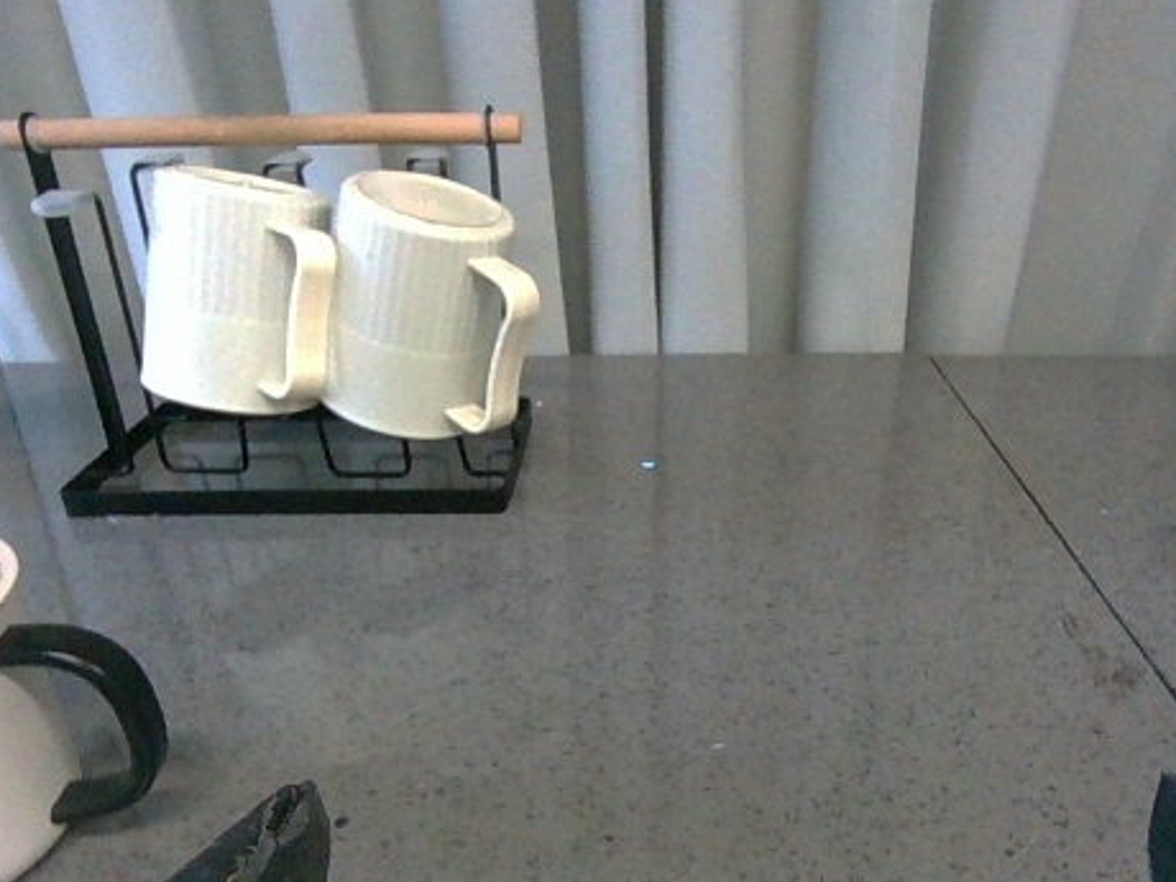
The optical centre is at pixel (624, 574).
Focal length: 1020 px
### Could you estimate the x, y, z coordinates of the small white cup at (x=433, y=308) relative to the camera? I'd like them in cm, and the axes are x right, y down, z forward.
[-8.2, -11.4, 43.3]

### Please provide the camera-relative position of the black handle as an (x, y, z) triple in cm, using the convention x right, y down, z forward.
[-15.3, 2.1, 27.9]

